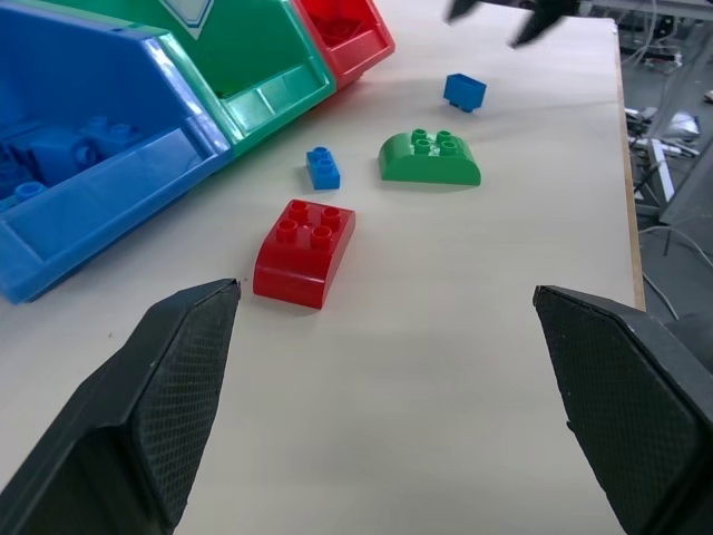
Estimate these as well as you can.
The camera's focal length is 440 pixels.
Q1. Does the photo show a blue bin?
A1. Yes.

Q2. Where along the depth axis is the point at <702, 472>, counting from the camera? In cm, please. Roughly is fine.
A2. Around 6 centimeters.

Q3. Which is at less depth: the point at <589, 402> or the point at <39, 206>?
A3. The point at <589, 402>.

